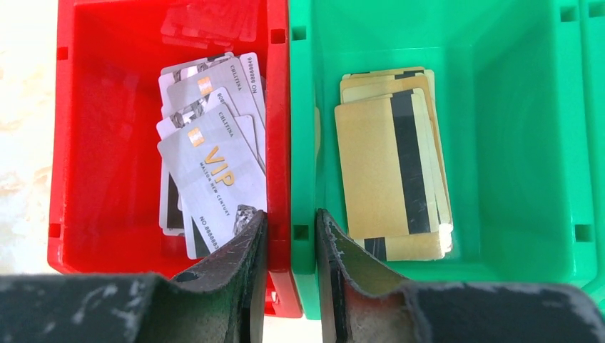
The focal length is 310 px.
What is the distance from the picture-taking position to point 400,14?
0.589 ft

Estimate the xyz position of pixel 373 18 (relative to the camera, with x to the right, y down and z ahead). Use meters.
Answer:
(0.042, -0.092, 0.183)

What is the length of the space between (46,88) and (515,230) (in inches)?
13.55

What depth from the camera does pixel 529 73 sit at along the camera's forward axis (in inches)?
5.91

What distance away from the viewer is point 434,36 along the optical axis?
19.7cm

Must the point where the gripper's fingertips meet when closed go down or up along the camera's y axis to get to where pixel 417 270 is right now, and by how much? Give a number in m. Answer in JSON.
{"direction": "down", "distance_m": 0.039}

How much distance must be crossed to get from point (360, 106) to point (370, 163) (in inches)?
1.46

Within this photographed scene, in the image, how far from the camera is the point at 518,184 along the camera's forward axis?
0.16 m

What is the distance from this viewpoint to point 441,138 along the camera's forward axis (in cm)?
20.3

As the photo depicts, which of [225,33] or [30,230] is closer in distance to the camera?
[225,33]

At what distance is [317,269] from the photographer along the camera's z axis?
8.0cm

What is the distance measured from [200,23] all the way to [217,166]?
0.276 feet

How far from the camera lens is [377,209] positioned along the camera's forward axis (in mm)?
193

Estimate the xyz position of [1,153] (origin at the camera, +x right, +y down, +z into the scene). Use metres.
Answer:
(-0.243, -0.016, 0.247)

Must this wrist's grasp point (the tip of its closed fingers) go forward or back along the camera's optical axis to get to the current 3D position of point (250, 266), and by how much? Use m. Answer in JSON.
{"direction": "back", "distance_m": 0.067}

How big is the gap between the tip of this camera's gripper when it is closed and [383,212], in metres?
0.07

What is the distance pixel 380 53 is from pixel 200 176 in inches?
5.71

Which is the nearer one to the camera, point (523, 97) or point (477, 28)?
point (523, 97)

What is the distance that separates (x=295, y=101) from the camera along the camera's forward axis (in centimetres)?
13.8

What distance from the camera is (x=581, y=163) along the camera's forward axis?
0.13 m

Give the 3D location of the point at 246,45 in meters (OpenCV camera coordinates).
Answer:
(-0.036, -0.082, 0.197)

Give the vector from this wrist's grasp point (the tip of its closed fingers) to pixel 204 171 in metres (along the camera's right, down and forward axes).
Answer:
(-0.057, -0.022, 0.043)

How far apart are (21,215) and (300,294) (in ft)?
0.80

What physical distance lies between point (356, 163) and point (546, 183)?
97 mm

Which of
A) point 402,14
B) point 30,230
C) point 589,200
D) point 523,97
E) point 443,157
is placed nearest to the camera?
point 589,200

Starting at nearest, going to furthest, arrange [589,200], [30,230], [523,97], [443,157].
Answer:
[589,200], [523,97], [443,157], [30,230]
